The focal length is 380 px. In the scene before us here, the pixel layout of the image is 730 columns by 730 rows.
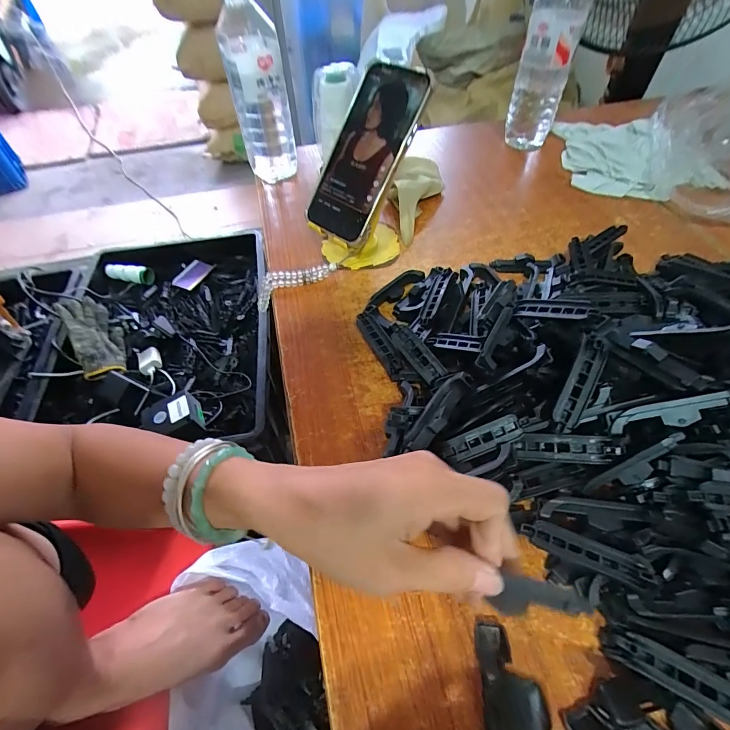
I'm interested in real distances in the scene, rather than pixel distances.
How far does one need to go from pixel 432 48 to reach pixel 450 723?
1.09 metres

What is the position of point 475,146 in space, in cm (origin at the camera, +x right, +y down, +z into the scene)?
(17.7, -35.2, 61.4)

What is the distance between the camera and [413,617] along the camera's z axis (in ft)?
0.77

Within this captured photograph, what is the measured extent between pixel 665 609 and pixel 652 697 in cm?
4.5

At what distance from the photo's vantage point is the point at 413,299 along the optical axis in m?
0.38

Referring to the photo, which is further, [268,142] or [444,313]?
[268,142]

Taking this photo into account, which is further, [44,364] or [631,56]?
[44,364]

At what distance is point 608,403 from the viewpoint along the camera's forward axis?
262 millimetres

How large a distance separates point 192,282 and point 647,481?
95.0 cm

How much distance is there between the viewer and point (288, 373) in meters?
0.34

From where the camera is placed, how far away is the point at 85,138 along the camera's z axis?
7.111ft

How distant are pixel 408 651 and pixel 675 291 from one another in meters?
0.31

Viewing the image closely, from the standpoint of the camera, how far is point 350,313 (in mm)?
389

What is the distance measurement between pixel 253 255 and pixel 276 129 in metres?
0.52

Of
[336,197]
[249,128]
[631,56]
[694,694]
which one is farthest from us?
[631,56]

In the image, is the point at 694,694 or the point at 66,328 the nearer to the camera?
the point at 694,694

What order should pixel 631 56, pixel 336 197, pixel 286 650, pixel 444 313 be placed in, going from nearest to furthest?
pixel 444 313, pixel 336 197, pixel 286 650, pixel 631 56

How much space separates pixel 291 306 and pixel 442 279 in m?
0.16

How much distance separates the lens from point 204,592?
0.41 m

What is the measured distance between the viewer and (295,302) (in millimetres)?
406

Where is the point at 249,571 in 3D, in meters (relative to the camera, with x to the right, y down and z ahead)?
(-0.131, 0.235, 0.433)

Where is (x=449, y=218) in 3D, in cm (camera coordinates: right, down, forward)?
(10.8, -18.7, 48.8)

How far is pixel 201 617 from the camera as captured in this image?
0.39 metres
